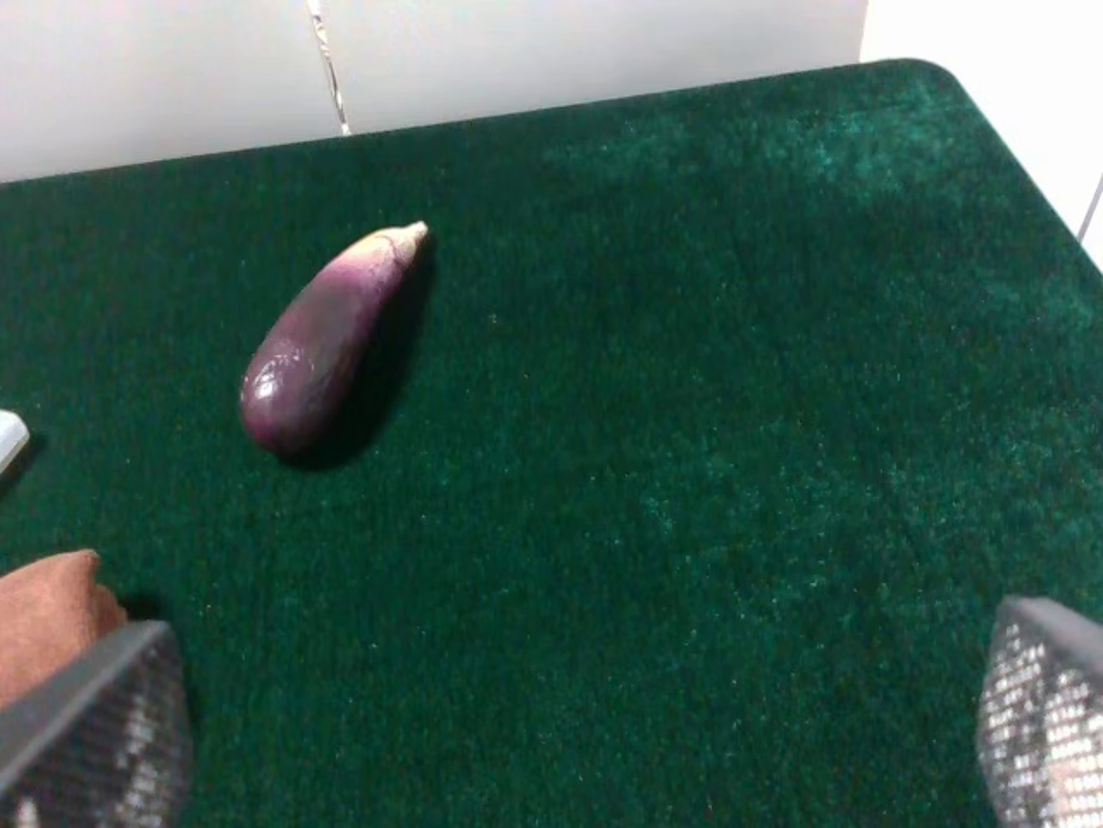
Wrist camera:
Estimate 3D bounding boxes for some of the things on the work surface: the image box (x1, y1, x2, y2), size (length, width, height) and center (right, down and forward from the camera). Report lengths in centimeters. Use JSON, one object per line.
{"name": "purple eggplant", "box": [240, 223, 427, 455], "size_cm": [16.3, 3.8, 4.3], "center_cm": [-10.2, -4.5, 51.9]}

